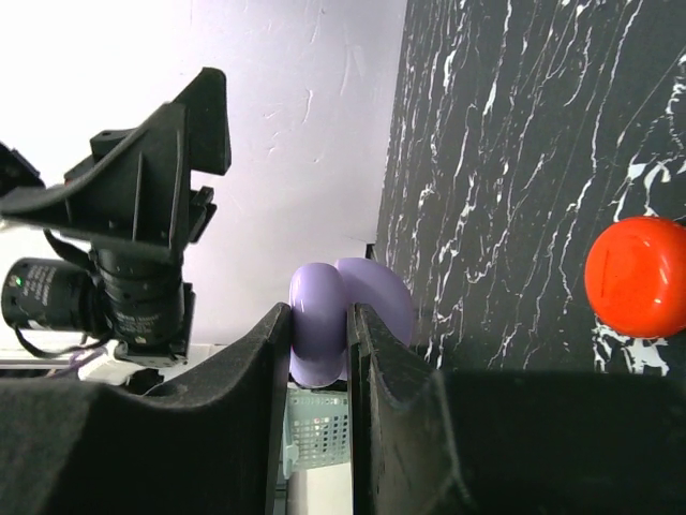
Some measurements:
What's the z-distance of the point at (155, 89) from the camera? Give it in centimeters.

69.7 cm.

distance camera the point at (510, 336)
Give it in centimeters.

The point at (510, 336) sits about 29.3 cm away.

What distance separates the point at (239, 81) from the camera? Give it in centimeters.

Its depth is about 69.7 cm.

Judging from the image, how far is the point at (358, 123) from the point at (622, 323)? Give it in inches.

Around 25.0 in.

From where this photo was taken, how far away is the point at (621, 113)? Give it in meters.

Approximately 0.198 m.

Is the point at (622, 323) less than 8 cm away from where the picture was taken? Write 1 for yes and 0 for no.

0

